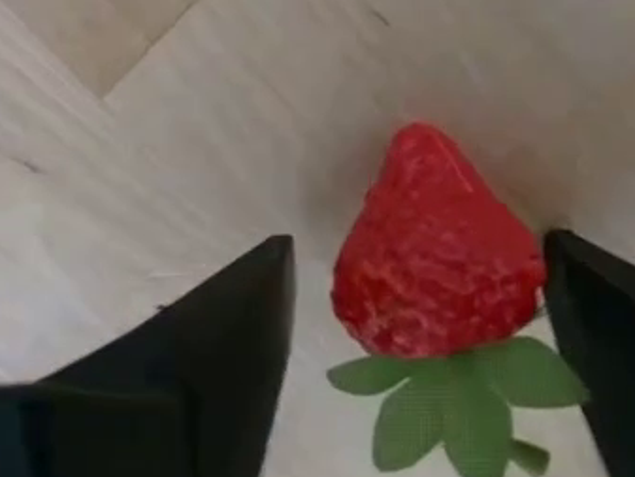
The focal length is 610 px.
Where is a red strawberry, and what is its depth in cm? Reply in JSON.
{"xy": [438, 266], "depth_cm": 9.0}
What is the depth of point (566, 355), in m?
0.095
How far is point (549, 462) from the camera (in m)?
0.132
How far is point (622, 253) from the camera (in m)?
0.106
